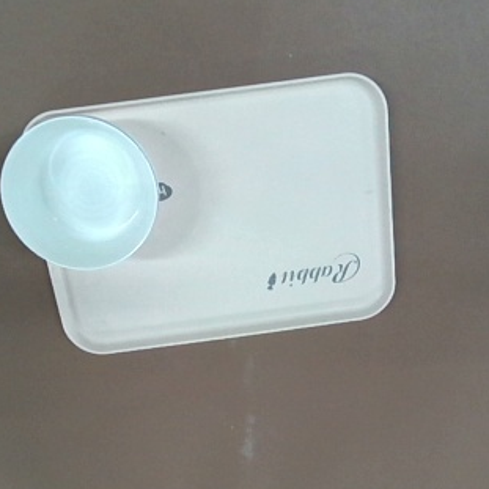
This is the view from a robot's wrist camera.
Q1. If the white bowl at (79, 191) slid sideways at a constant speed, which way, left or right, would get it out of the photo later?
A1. Right

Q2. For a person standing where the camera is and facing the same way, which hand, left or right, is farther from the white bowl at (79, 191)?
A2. Right

